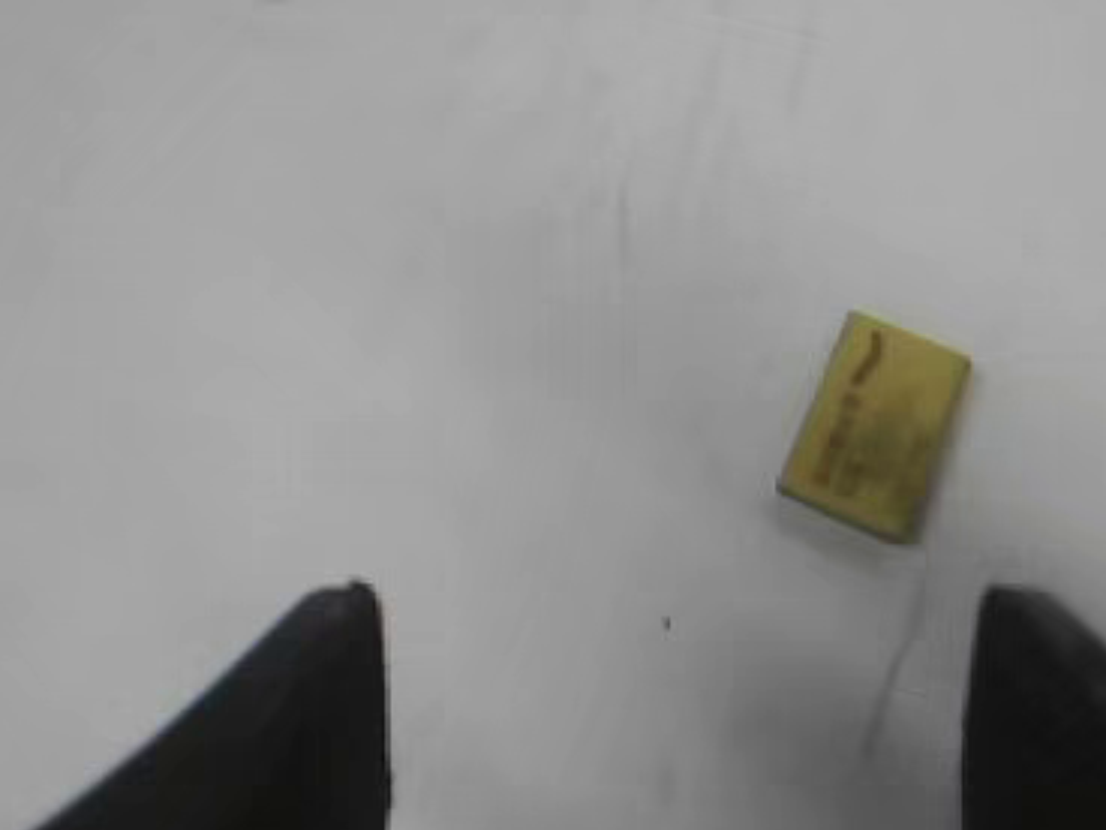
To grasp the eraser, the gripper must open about 2.2 cm.
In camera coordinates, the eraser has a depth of 23.1 cm.
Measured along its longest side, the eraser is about 3.2 cm.
